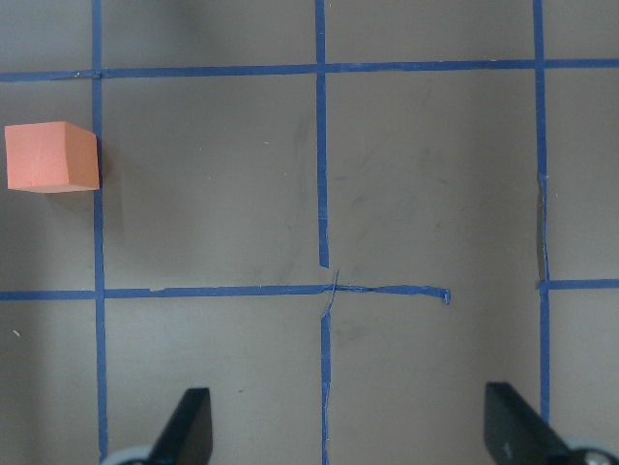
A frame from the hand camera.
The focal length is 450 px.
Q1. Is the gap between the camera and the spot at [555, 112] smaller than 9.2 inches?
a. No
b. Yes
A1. a. No

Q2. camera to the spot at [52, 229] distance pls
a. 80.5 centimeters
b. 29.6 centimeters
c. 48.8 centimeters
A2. c. 48.8 centimeters

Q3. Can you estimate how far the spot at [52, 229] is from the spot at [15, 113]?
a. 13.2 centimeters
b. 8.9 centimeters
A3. a. 13.2 centimeters

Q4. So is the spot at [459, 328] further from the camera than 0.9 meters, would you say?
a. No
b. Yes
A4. a. No

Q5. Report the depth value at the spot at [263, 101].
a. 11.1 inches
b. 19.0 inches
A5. b. 19.0 inches

